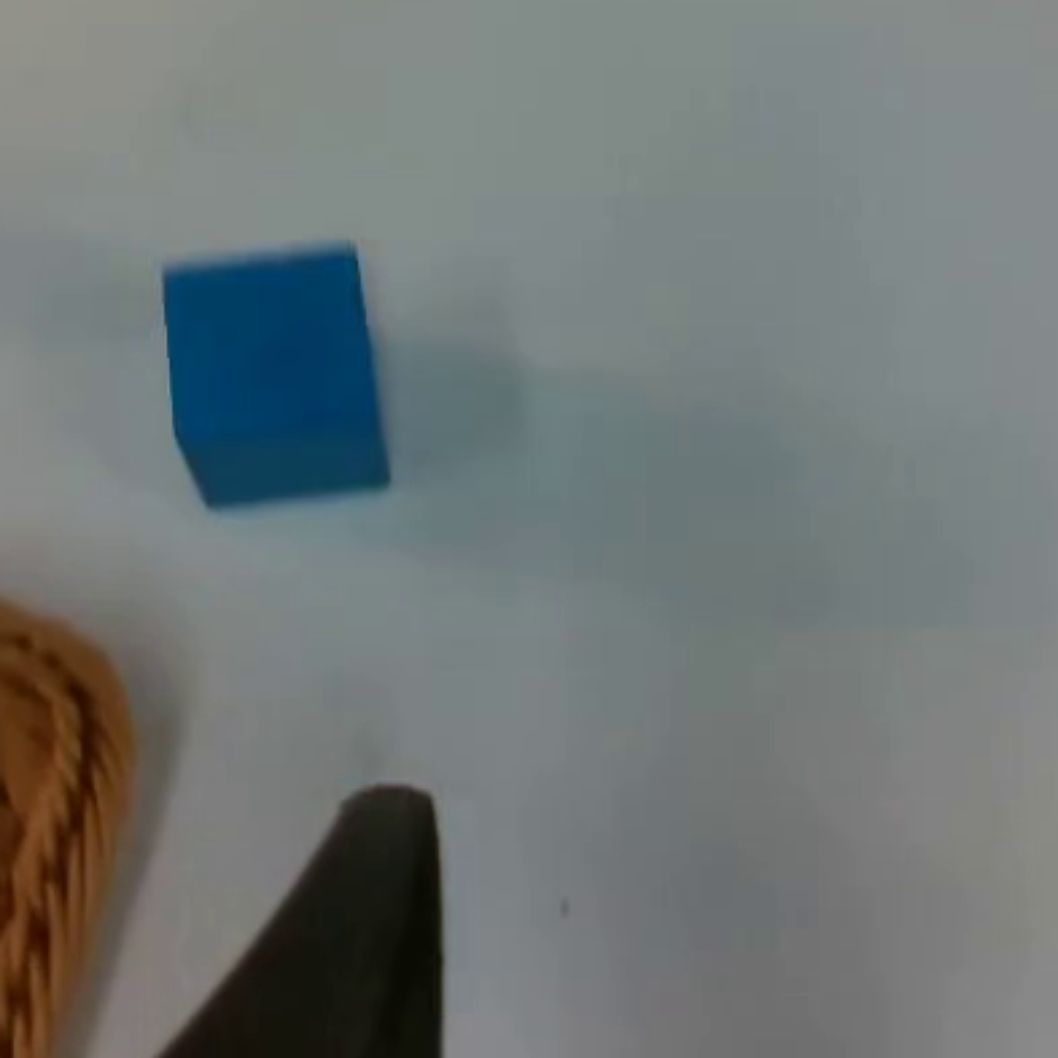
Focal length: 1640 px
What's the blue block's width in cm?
4.9
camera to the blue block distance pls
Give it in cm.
39.7
